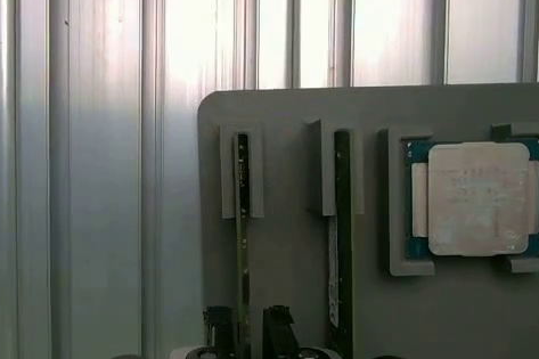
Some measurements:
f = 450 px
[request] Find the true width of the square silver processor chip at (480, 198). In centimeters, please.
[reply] About 3.8 cm across.
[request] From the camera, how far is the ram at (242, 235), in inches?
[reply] Depth: 6.5 in.
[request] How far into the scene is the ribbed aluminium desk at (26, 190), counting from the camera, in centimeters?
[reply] 19.2 cm, roughly.
